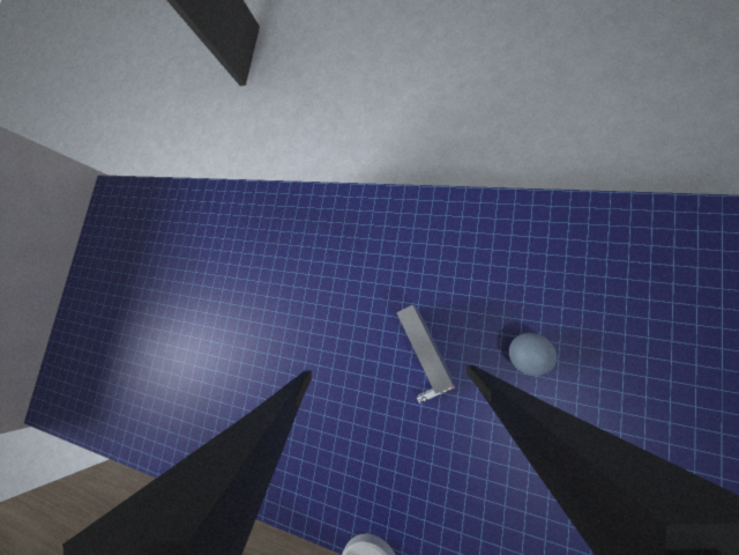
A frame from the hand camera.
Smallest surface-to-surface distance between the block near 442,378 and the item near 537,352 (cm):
8.5cm
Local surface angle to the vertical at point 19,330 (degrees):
0 deg
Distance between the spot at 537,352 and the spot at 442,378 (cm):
12.6cm
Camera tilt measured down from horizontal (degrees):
72 deg
